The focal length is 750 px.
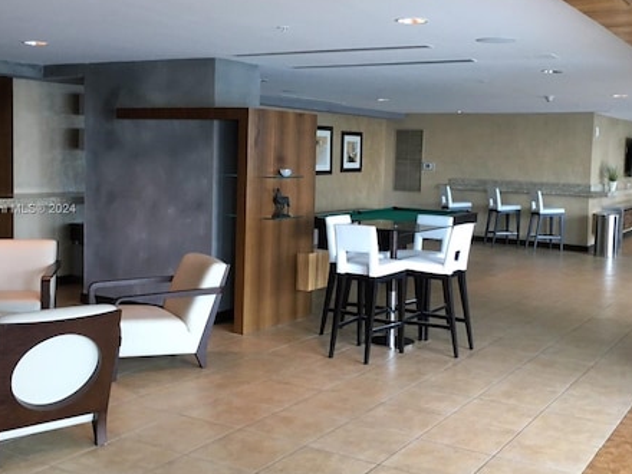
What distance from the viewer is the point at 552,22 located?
4.40m

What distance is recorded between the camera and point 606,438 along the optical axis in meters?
4.22

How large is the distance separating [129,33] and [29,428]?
9.62 ft

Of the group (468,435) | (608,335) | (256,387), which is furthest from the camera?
(608,335)

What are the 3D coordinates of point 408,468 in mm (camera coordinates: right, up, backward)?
(465, -1159, -3781)

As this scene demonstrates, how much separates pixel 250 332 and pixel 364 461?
9.06 feet

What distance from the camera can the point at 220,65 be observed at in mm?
6833

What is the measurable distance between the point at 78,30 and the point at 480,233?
32.8ft

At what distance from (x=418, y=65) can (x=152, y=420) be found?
400 cm

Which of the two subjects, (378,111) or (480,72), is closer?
(480,72)

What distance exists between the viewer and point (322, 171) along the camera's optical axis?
1333 cm

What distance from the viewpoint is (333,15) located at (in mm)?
4454

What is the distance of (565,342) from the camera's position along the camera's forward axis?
639cm

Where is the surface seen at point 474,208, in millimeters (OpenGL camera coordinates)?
(3007, 531, -14073)

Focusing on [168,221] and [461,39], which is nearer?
[461,39]

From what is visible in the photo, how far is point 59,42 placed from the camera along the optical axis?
605cm

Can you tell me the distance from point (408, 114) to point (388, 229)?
871 cm

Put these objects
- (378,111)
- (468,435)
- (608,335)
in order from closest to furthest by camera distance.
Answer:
1. (468,435)
2. (608,335)
3. (378,111)

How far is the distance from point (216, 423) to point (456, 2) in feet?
8.89

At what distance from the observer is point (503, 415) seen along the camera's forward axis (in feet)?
15.0

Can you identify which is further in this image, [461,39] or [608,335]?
[608,335]

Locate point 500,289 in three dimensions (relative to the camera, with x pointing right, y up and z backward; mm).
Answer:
(2198, -623, -8863)

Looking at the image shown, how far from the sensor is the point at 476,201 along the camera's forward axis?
14.1 metres
